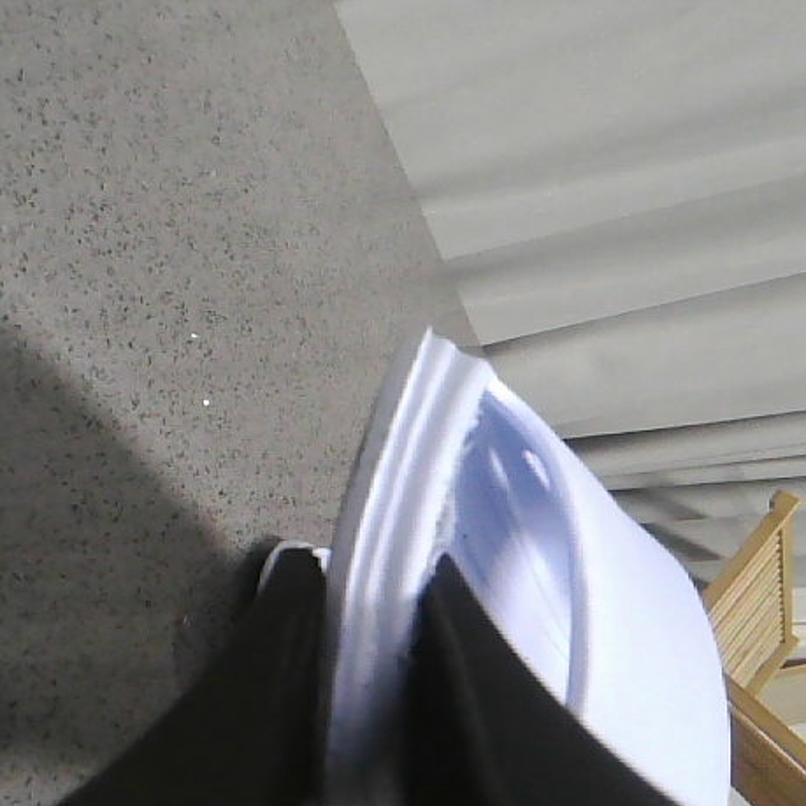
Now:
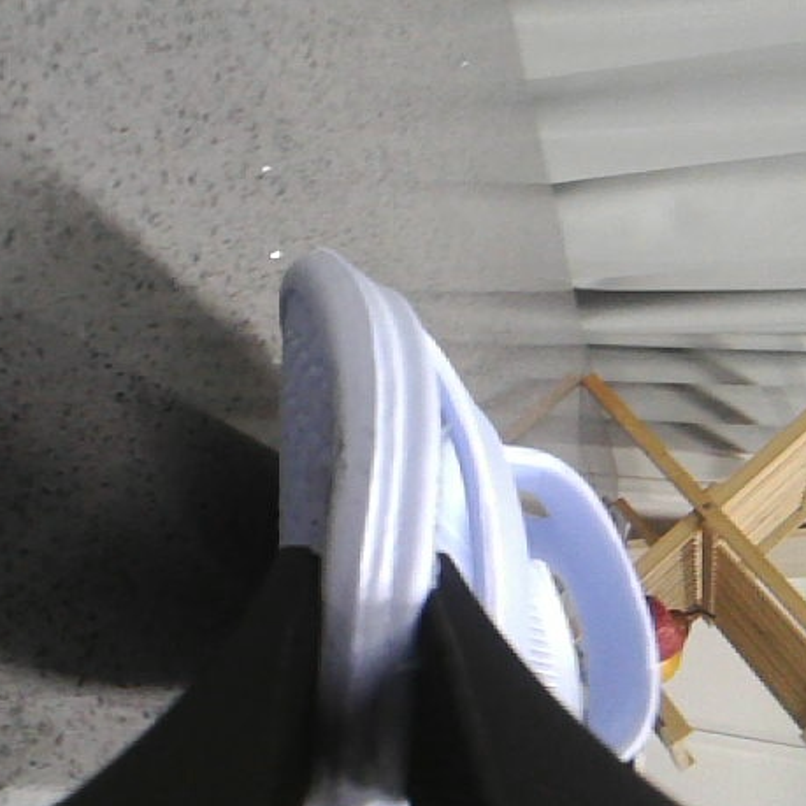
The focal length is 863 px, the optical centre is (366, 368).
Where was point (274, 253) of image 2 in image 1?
[205, 401]
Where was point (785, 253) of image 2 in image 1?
[702, 389]
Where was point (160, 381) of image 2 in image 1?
[109, 498]
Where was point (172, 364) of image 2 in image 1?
[119, 485]
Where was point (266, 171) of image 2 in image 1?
[194, 337]
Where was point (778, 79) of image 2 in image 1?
[655, 241]
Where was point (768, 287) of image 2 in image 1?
[696, 422]
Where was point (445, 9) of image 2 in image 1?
[351, 209]
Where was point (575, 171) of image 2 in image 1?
[500, 332]
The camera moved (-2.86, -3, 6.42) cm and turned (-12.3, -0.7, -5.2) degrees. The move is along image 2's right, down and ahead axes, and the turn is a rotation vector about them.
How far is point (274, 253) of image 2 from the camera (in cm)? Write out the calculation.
Same point in image 1: (205, 401)
Lens distortion: small
With the camera's turn undone = (205, 401) rotated by (12.3, 0.7, 5.2) degrees = (219, 200)
Disparity in x = 219 - 274 = -55 px
Pixels from centre = 219 - 366 = -147 px
Depth = (focal length * move right - pixels from centre * move ahead) / disparity = (863 * (-2.86) - (-147) * 6.42) / (-55) = (-2468.18 - (-943.74)) / (-55) = -1524.44 / (-55) = 27.7 cm
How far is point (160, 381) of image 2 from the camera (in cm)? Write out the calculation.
Same point in image 1: (109, 498)
Lens distortion: small
With the camera's turn undone = (109, 498) rotated by (12.3, 0.7, 5.2) degrees = (120, 289)
Disparity in y = 289 - 381 = -92 px
Pixels from centre = 289 - 368 = -79 px
Depth = (focal length * move down - pixels from centre * move ahead) / disparity = (863 * (-3) - (-79) * 6.42) / (-92) = (-2589 - (-507.18)) / (-92) = -2081.82 / (-92) = 22.6 cm
